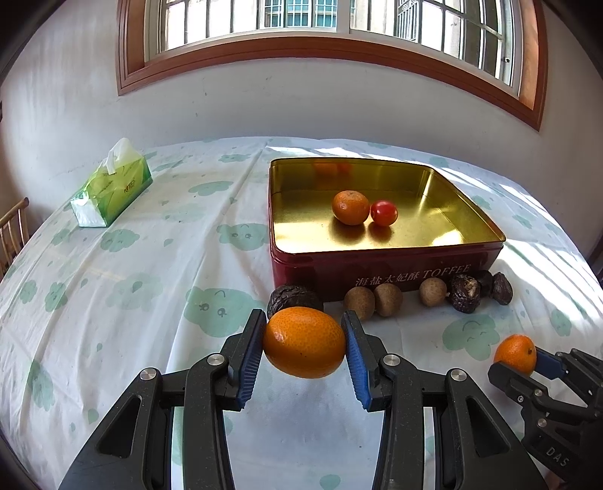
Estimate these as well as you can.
Question: Can you tell me whether the spot at (328, 366) or the spot at (224, 390) is closer to the camera?
Answer: spot at (224, 390)

Question: The spot at (483, 198) vs the spot at (408, 78): is the first one nearer the camera? Reply YES or NO.
Answer: YES

Question: Determine whether the spot at (285, 445) or the spot at (411, 214) is closer to the camera.
Answer: spot at (285, 445)

Question: Compute the norm of the vector from the spot at (328, 366) to the spot at (408, 78). Use centimetres. Number only.
Answer: 70.8

Question: For this image, determine the depth of the spot at (113, 271). Use centimetres. Number only.
Answer: 18.8

Question: The spot at (113, 271) is how far from the spot at (411, 214) (centimetres)? Number only.
Answer: 36.7

